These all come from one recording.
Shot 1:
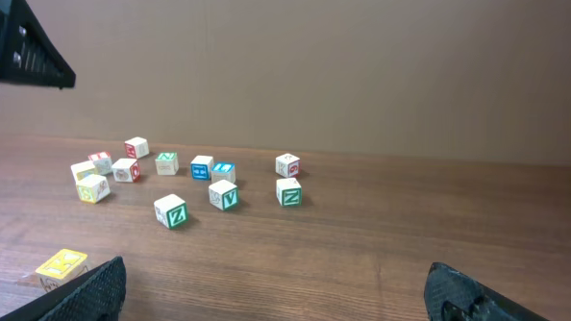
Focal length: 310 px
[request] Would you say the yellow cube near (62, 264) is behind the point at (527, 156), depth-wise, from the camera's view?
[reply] No.
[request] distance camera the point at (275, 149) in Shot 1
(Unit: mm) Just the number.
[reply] 648
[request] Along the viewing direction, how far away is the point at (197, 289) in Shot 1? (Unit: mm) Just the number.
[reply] 318
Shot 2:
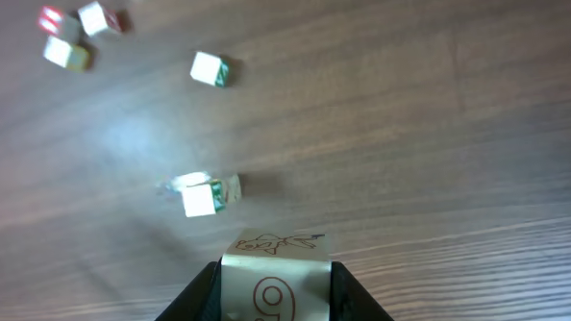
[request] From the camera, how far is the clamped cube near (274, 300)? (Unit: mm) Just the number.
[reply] 86
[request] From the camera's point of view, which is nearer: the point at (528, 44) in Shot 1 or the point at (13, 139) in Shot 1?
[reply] point at (528, 44) in Shot 1
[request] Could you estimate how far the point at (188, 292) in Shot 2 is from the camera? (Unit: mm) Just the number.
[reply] 71
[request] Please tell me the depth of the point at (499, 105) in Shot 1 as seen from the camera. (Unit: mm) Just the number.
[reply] 565
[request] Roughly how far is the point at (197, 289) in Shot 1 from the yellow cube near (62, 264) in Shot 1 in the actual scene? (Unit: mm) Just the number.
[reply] 126
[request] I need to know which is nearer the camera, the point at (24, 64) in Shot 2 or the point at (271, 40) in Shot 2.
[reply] point at (271, 40) in Shot 2
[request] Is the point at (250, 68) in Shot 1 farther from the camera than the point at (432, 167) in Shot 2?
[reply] Yes.
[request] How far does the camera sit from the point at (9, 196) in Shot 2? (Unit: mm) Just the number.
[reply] 444
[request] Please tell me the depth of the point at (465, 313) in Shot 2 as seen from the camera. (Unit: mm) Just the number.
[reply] 354
